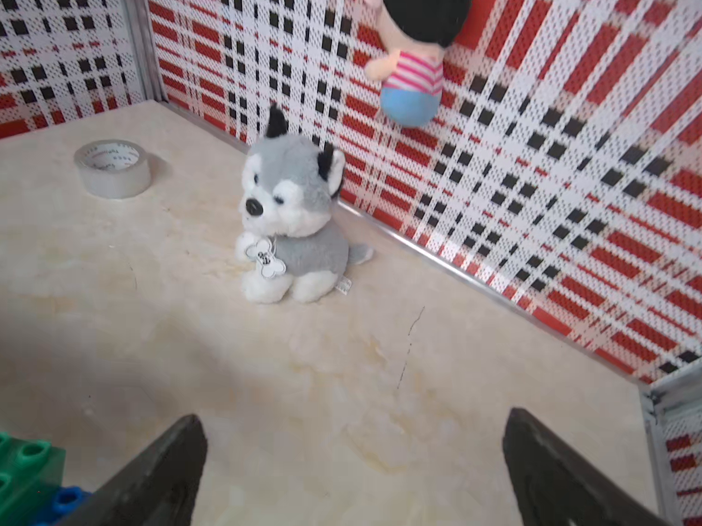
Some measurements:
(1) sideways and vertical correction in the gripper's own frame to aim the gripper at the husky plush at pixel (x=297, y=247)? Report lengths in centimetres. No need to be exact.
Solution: It's 7 centimetres left and 7 centimetres down.
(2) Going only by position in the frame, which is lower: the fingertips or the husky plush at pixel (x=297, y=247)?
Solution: In the frame, the fingertips appear lower than the husky plush at pixel (x=297, y=247).
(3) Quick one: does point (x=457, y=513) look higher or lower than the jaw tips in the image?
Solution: Point (x=457, y=513) is lower in the image.
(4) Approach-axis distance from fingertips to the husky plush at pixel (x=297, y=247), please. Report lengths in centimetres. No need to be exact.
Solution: It's 29 centimetres.
